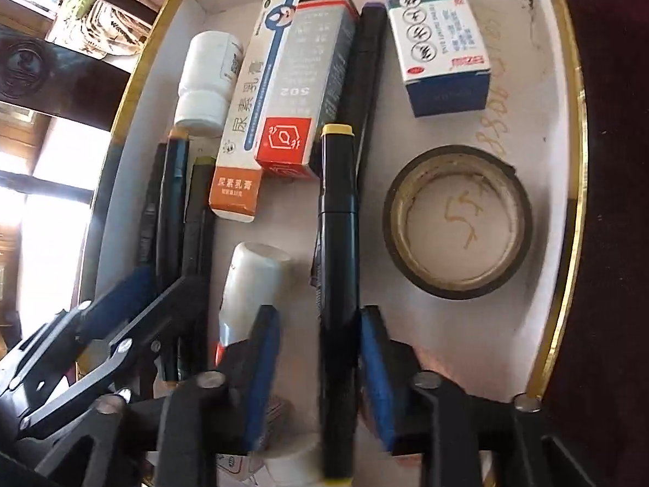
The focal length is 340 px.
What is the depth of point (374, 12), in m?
0.14
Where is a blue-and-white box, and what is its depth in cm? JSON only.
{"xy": [430, 21], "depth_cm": 10.5}
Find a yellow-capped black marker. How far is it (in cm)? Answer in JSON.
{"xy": [337, 256], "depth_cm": 11.5}
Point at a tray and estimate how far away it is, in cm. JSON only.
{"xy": [561, 92], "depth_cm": 9.7}
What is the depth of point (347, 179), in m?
0.12
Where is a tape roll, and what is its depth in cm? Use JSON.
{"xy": [460, 223], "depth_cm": 12.5}
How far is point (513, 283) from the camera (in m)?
0.12
